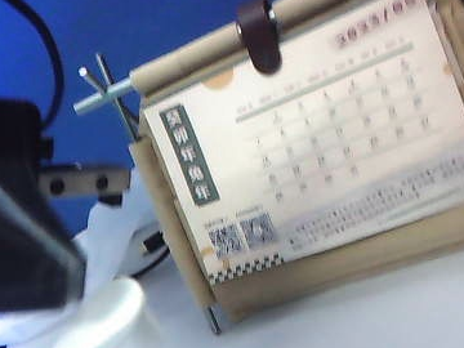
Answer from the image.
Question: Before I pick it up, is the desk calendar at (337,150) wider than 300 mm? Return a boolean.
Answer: false

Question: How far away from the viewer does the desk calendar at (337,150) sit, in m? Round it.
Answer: 0.31

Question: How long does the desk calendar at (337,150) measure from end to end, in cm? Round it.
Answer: 16

